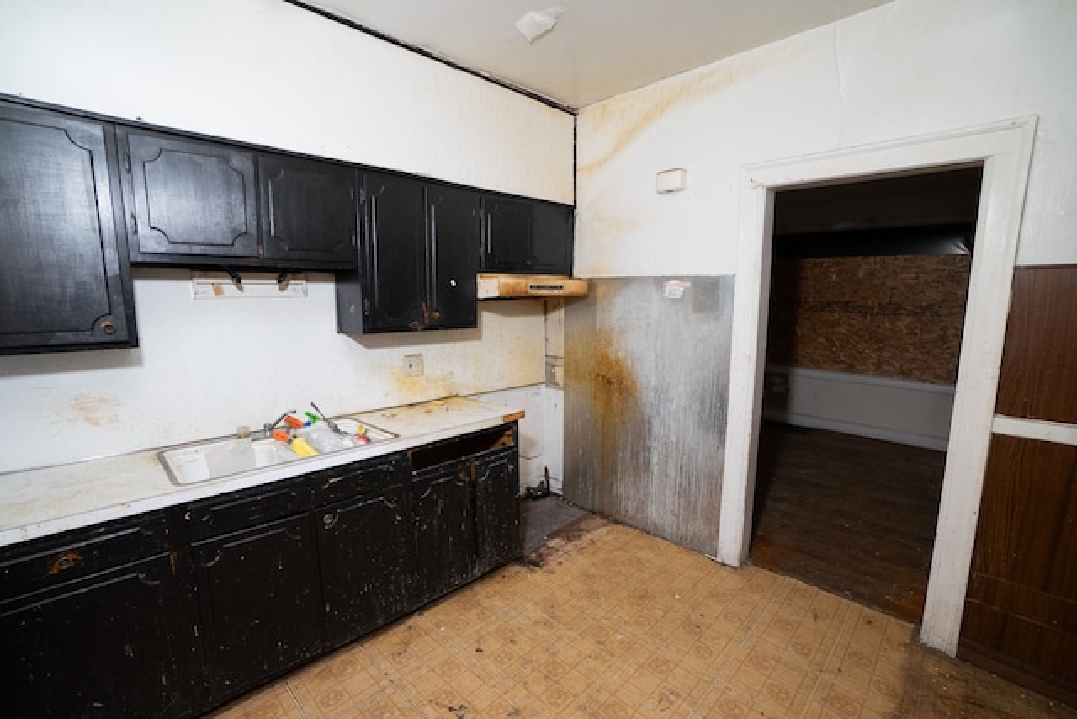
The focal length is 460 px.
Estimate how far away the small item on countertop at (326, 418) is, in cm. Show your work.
Edges: (309, 402), (343, 435)
True span ≈ 23.4 cm
Span in pixels = √((343 − 309)² + (435 − 402)²) = 47 px
Distance = focal length × true span / span in pixels = 460 × 23.4 / 47 = 229.0 cm
